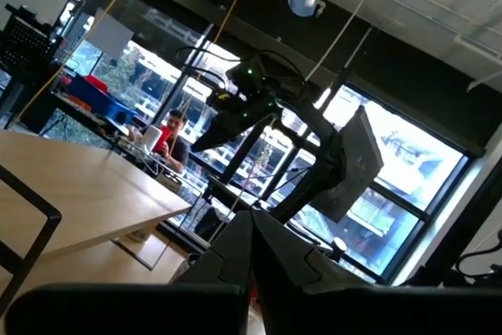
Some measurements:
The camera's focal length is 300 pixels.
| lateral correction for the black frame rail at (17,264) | left |
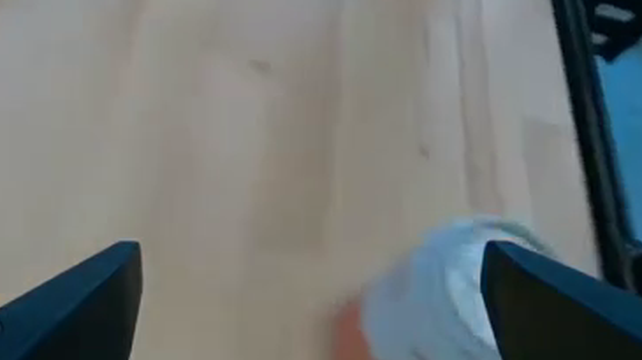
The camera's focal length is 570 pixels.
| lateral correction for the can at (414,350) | right |
